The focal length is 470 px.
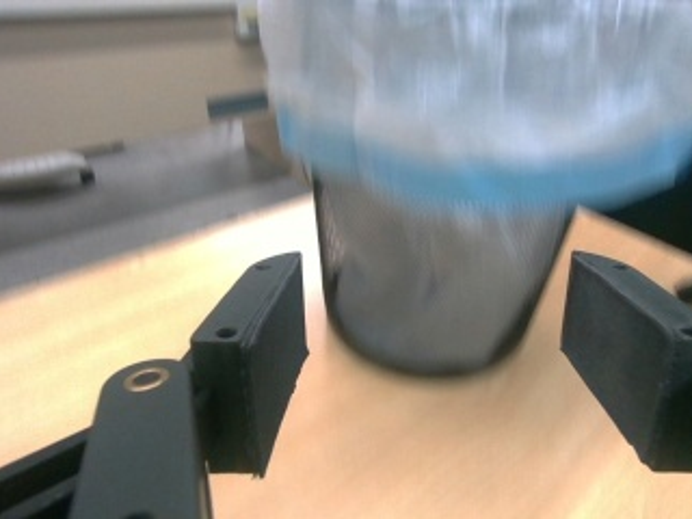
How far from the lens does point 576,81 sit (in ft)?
0.681

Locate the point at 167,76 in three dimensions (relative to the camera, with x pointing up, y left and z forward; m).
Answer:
(0.540, 0.523, 1.434)

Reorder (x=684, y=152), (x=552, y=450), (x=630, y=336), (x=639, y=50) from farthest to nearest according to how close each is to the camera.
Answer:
(x=552, y=450), (x=684, y=152), (x=639, y=50), (x=630, y=336)

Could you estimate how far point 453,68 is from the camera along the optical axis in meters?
0.209

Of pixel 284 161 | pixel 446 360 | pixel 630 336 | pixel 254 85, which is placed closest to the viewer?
pixel 630 336

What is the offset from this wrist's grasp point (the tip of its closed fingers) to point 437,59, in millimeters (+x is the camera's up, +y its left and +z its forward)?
(98, -22, 97)

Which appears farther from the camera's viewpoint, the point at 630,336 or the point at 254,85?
the point at 254,85

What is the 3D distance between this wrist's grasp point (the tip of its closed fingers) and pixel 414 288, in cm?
21.8

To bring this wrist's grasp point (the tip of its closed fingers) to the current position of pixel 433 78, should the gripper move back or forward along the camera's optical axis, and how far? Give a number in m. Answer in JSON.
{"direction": "forward", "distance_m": 0.101}

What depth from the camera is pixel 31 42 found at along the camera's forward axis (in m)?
1.223

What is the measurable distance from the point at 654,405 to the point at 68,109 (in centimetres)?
155.9

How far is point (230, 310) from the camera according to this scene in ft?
0.262

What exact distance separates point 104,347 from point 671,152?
42.5 centimetres

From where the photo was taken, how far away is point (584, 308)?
9.0 cm

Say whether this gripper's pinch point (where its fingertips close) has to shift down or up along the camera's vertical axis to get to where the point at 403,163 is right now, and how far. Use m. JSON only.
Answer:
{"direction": "up", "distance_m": 0.056}

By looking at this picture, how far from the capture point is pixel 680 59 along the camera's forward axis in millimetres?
216

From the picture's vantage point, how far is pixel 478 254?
0.978 ft

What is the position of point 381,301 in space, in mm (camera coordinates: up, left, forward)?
(-32, -27, 351)

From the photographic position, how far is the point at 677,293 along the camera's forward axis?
0.439m

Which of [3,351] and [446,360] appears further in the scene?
[3,351]

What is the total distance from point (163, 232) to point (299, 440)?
1.464 meters

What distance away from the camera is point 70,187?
1903 mm

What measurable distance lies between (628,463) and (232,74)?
1.535 m

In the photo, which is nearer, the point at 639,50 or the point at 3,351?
the point at 639,50

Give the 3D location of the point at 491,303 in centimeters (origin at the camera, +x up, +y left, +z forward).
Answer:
(-3.2, -10.4, 32.7)

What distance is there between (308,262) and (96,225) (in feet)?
4.718

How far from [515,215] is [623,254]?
32.6 centimetres
